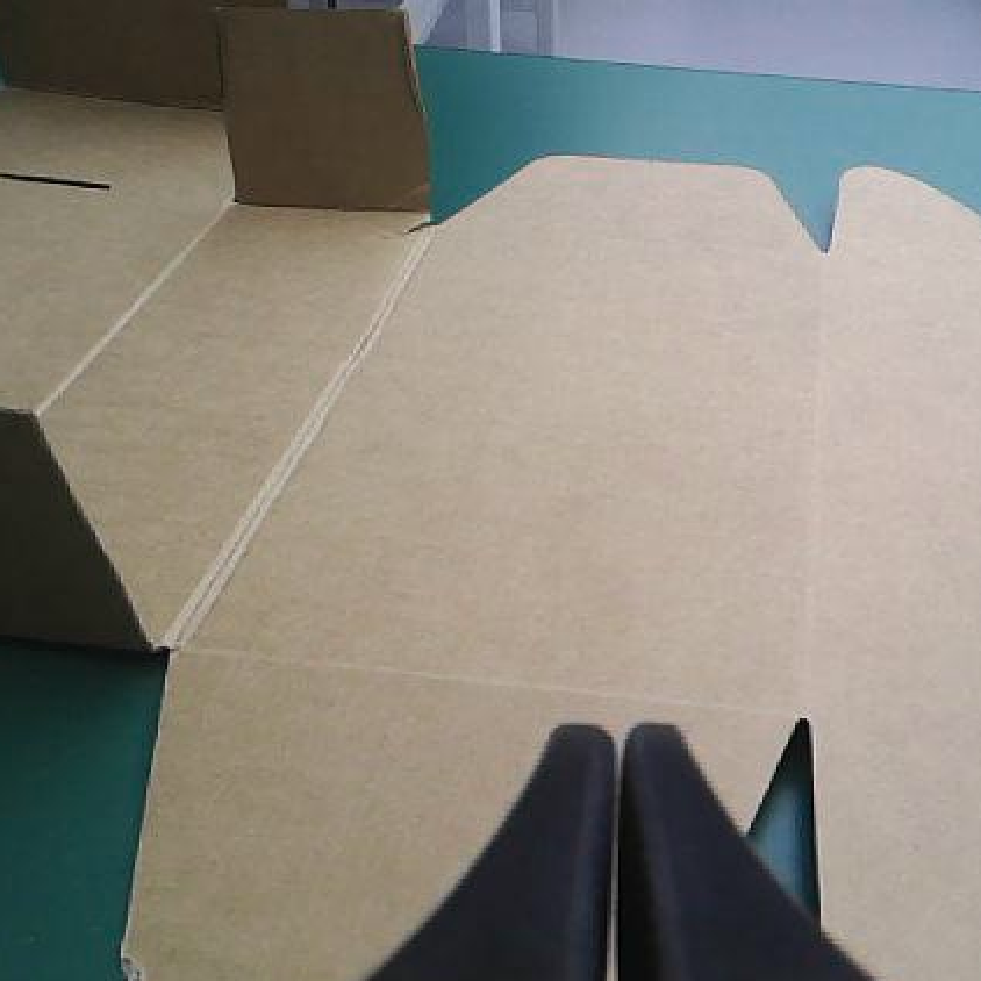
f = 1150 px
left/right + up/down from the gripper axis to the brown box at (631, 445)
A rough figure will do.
right 1 cm, then down 5 cm

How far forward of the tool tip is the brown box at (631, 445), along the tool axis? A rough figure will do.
approx. 30 cm

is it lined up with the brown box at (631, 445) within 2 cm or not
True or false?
false

